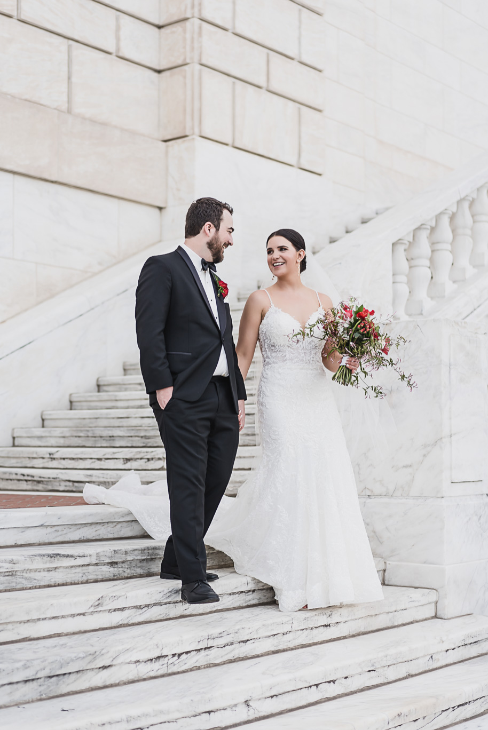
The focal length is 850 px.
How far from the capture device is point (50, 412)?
7.19 m

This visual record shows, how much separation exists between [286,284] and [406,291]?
2.34m

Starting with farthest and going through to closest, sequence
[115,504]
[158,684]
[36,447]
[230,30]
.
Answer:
[230,30], [36,447], [115,504], [158,684]

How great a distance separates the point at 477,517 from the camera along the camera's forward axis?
204 inches

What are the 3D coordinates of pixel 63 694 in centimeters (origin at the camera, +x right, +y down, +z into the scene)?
(-69, 126, 327)

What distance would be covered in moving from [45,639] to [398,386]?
2.67 metres

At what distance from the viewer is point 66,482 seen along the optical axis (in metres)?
5.83

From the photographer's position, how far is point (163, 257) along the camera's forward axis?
157 inches

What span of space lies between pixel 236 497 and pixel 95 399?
2687 mm

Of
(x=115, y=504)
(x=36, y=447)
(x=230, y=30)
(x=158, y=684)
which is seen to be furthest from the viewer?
(x=230, y=30)

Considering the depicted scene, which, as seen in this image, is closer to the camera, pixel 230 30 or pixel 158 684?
pixel 158 684

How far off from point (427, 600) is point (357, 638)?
745 millimetres

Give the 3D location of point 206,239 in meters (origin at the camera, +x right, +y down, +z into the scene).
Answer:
(-0.18, -0.61, 4.12)

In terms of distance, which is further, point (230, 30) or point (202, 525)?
point (230, 30)

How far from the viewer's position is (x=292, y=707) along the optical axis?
3.62 metres

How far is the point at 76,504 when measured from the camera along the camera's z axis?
16.7ft

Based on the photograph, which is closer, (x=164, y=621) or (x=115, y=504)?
(x=164, y=621)

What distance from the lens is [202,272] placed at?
411cm

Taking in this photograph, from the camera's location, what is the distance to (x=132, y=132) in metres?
9.02

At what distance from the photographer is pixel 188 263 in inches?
160

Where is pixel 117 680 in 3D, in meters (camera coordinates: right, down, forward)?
(-0.51, 1.26, 3.41)

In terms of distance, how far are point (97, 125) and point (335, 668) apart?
20.8 feet

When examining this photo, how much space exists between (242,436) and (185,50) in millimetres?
4920
